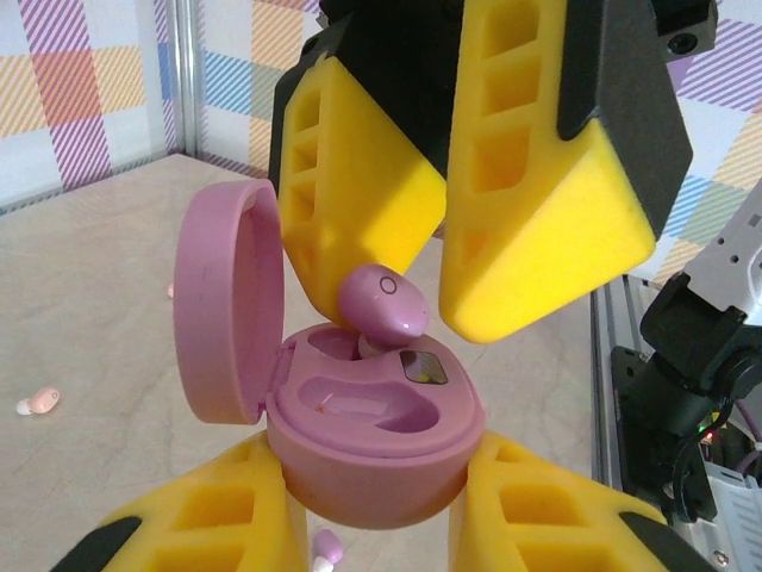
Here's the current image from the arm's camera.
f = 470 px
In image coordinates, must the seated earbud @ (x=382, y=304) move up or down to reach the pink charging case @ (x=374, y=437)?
down
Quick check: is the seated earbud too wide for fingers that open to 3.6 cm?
No
